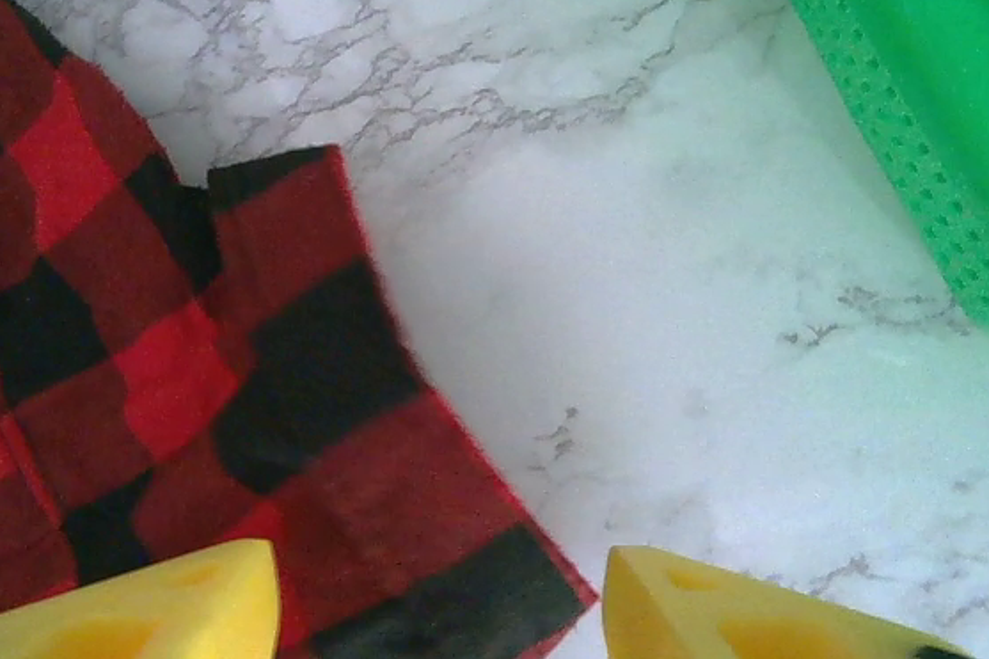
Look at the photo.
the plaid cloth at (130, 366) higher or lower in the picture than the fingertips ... higher
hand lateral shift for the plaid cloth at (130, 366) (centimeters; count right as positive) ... -9.3
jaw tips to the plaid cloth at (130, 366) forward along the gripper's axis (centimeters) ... 11.2
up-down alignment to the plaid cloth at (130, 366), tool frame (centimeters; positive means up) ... -3.1
